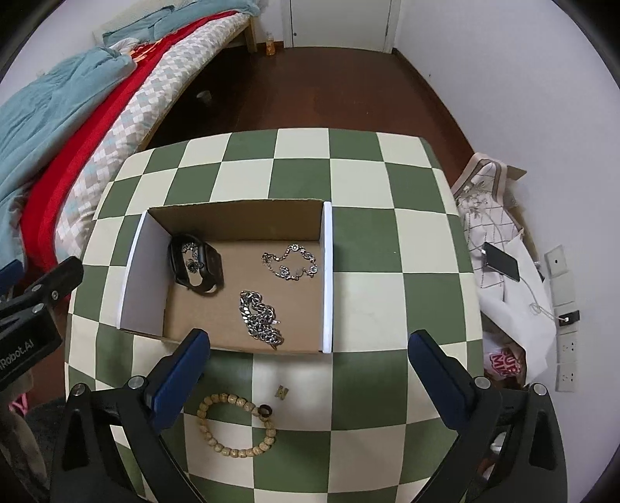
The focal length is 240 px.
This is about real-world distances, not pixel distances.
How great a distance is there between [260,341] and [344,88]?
1.398 meters

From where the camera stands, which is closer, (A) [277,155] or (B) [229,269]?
(B) [229,269]

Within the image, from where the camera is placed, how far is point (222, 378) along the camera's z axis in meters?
0.200

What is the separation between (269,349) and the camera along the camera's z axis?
21.0cm

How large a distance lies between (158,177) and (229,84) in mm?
1346

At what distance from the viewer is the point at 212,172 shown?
0.949 feet

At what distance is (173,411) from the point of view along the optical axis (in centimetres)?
6.5

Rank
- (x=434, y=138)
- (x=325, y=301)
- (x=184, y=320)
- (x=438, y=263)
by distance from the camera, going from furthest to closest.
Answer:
(x=434, y=138)
(x=438, y=263)
(x=184, y=320)
(x=325, y=301)

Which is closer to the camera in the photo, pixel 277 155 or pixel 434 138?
pixel 277 155

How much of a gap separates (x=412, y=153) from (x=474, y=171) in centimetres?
36.4

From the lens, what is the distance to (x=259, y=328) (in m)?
0.215

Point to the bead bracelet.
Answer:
(233, 425)

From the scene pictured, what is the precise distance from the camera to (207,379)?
19.9 cm

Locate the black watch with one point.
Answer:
(195, 266)

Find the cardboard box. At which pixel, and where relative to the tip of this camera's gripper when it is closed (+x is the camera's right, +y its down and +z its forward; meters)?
(236, 216), offset (-0.066, -0.079, 0.078)

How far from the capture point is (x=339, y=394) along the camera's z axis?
195 millimetres

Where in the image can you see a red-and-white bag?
(503, 361)

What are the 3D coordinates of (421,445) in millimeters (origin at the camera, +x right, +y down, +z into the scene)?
(115, 186, 170)

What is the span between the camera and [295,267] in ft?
0.782

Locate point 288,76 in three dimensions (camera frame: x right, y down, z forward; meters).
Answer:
(-0.125, -1.169, 1.150)

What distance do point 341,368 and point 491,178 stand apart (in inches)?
26.42
